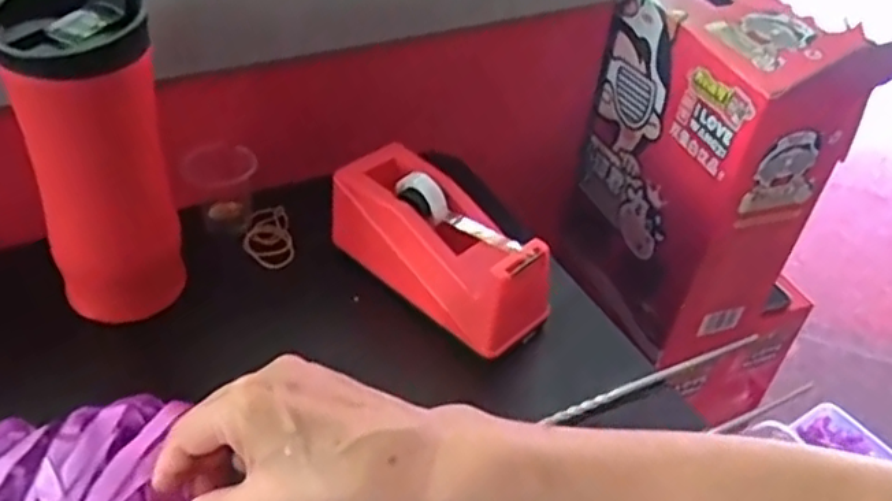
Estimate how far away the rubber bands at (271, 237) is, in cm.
56.9
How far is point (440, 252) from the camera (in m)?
0.479
